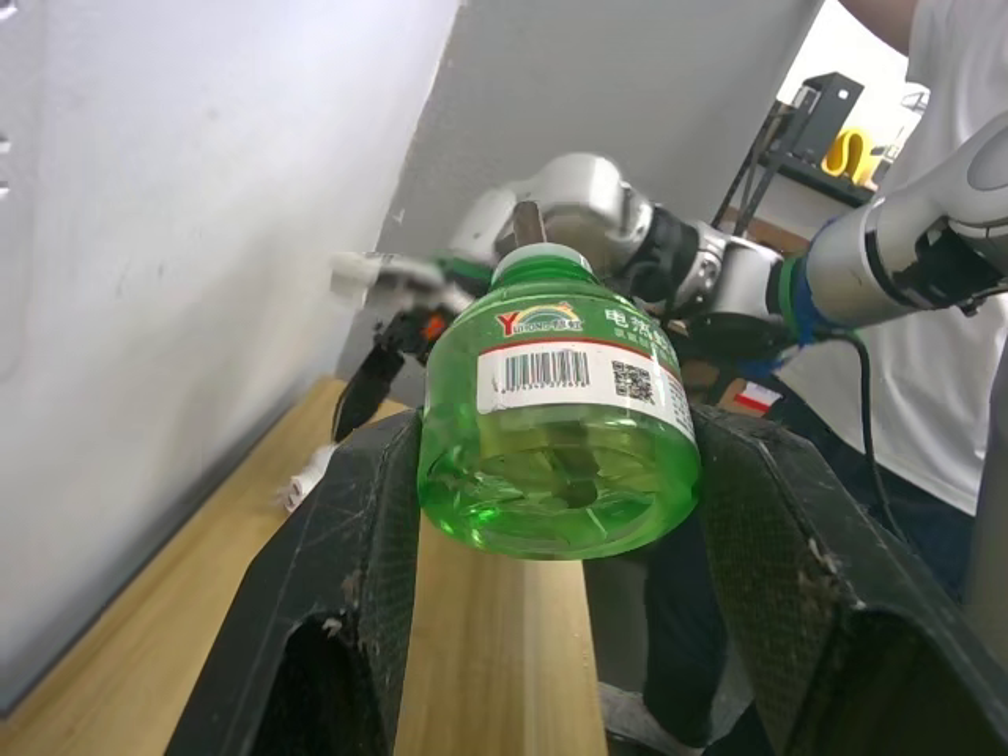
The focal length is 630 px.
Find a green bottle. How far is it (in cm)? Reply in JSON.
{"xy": [558, 449], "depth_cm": 8.3}
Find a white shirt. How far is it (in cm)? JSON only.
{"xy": [933, 358], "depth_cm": 74.6}
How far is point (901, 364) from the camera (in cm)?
77.1
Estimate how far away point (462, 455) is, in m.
0.086
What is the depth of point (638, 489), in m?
0.092
